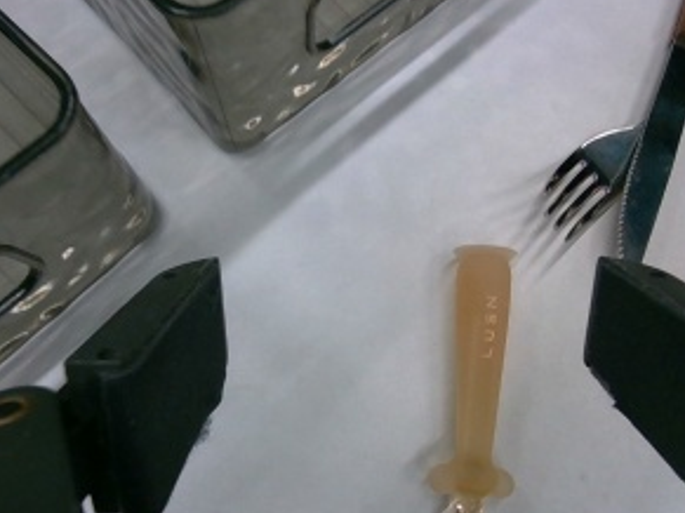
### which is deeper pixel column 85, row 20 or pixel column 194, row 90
pixel column 85, row 20

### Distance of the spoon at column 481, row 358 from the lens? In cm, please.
16.0

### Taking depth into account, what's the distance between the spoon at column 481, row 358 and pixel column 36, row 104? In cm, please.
17.3

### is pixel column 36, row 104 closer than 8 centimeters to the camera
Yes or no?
no

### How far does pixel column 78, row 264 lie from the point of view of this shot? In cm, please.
15.0

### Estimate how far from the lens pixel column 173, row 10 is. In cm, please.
11.0

